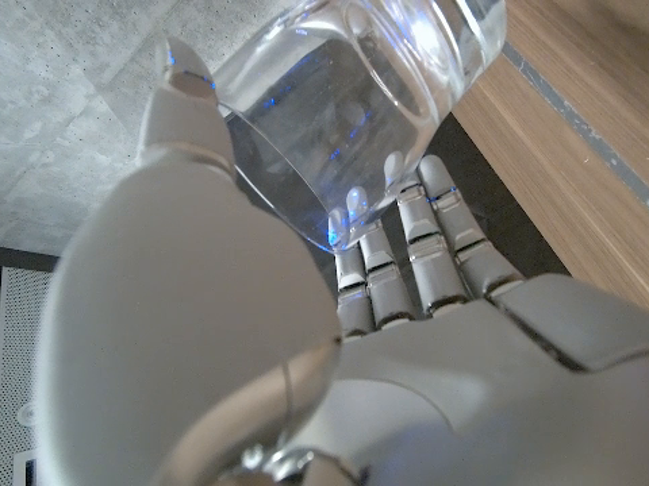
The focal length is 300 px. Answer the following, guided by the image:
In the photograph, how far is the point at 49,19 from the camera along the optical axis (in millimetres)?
807

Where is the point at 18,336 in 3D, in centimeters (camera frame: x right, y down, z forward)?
(-108.3, 31.0, 116.0)

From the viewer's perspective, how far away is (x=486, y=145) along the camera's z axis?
470 millimetres

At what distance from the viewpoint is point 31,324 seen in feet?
3.958

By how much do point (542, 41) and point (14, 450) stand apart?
149.0cm

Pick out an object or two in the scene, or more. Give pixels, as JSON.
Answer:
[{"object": "glass cup", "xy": [344, 93]}]

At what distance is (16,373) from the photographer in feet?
3.563

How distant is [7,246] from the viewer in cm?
129.9

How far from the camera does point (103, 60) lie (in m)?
0.905

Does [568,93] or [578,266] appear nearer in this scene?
[568,93]

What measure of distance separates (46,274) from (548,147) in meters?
1.746

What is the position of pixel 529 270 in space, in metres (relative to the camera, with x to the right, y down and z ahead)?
(0.307, 0.038, 0.425)

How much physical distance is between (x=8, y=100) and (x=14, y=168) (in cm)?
24.3

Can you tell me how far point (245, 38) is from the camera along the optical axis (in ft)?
3.052

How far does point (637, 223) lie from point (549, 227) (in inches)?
7.31

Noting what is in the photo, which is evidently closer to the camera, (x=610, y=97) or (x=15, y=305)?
(x=610, y=97)

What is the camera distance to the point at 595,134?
0.223m

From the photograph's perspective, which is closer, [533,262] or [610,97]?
[610,97]
